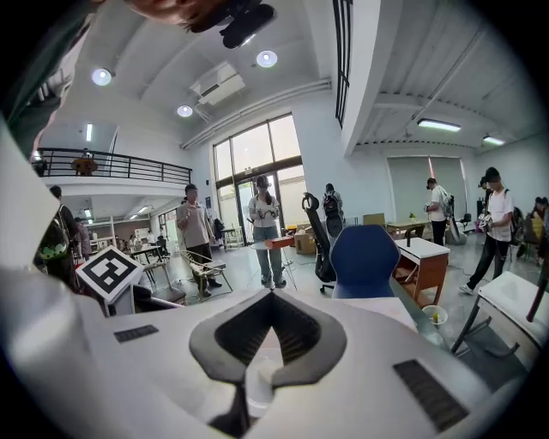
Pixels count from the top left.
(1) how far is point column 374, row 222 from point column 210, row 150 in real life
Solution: Approx. 6.05 metres
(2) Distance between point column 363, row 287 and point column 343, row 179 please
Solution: Approx. 3.07 metres
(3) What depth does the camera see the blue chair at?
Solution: Approx. 0.73 metres
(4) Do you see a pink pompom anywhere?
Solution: No
